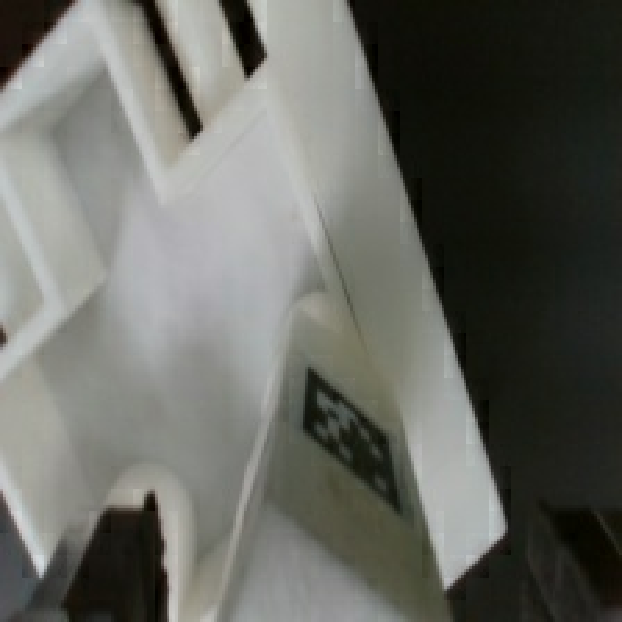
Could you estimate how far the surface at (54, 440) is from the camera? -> 15 centimeters
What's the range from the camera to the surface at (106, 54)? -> 11 centimeters
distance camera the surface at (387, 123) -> 14 centimeters
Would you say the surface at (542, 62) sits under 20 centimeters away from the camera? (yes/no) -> Yes
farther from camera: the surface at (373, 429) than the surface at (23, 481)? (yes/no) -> No
